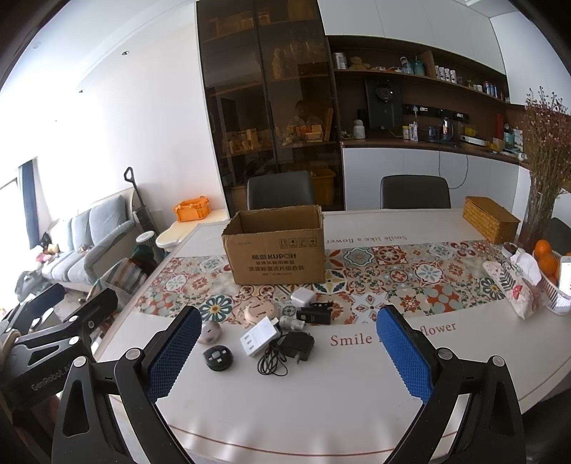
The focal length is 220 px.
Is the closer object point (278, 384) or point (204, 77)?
point (278, 384)

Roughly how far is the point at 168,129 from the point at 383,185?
1.866 meters

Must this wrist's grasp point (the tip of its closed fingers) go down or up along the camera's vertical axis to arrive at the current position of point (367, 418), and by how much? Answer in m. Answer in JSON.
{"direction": "down", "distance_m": 0.224}

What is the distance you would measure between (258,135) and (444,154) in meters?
1.240

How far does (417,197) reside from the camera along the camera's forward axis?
0.854 m

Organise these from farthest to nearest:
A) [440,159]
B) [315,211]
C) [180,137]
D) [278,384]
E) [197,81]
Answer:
[180,137]
[197,81]
[440,159]
[315,211]
[278,384]

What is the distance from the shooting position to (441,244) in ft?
1.960

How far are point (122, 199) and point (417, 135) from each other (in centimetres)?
278.6

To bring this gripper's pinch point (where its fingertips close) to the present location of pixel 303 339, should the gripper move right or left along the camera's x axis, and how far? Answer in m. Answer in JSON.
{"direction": "right", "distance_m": 0.025}

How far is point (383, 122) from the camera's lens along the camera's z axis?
1.321 m

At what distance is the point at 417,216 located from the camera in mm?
785

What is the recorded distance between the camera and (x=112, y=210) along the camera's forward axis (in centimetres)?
180.5

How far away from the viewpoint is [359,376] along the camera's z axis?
310 millimetres

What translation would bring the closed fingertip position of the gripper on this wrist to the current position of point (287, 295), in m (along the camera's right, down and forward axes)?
(-0.005, 0.081, 0.388)

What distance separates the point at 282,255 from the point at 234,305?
0.549ft

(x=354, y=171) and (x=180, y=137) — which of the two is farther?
(x=180, y=137)

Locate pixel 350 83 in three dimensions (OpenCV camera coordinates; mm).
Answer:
(456, -1199, 1257)

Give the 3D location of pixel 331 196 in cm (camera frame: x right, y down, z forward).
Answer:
(30.4, -34.8, 151.7)

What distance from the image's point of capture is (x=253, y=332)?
39.4cm

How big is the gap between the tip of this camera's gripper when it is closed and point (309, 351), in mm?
277

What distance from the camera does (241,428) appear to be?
0.821ft

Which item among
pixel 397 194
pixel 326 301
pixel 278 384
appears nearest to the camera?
pixel 278 384

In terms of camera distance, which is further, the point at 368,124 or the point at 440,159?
the point at 368,124

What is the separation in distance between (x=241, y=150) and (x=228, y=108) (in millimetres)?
321

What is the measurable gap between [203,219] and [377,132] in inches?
61.81

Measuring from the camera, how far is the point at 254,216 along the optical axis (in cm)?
62.6

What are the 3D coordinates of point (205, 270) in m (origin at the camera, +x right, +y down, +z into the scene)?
(-0.262, 0.077, 0.653)
